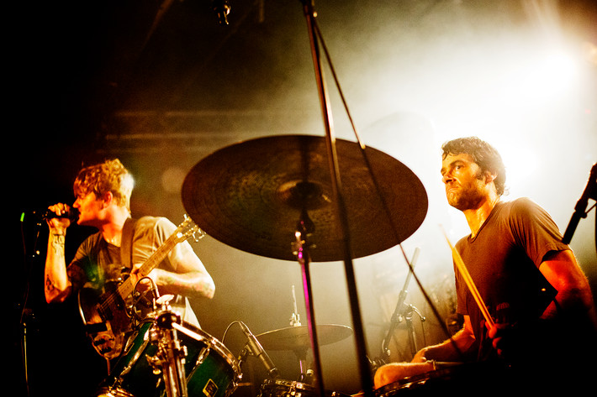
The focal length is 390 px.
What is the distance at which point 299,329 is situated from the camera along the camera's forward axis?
10.8 feet

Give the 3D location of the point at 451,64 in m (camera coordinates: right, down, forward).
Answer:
(1.85, -1.62, 4.66)

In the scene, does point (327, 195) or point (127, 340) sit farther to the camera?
point (127, 340)

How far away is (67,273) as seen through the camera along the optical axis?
4023 mm

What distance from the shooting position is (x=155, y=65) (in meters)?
4.93

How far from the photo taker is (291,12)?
468 cm

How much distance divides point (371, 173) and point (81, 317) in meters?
3.17

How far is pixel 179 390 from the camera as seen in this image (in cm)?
203

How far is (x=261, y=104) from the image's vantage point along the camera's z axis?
5.47m

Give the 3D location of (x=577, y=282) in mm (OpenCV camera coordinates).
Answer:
(1317, 397, 1829)

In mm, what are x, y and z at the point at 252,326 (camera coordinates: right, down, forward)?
(-577, 1608, 4871)

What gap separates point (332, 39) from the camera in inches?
193

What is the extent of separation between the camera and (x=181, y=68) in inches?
199

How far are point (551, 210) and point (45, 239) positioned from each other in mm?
5601

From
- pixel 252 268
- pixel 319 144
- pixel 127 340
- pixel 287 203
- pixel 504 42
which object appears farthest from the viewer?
pixel 252 268

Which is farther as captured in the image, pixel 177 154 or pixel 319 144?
pixel 177 154

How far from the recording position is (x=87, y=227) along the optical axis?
4.52 m

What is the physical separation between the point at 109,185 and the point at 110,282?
1.28 m

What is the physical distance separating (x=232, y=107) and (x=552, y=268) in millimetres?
4507

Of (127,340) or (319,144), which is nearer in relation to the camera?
(319,144)

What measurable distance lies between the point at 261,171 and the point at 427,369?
1.29m

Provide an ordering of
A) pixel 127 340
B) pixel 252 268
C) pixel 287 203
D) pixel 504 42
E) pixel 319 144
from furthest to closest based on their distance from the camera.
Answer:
pixel 252 268 > pixel 504 42 > pixel 127 340 > pixel 287 203 > pixel 319 144

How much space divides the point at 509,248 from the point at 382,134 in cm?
349
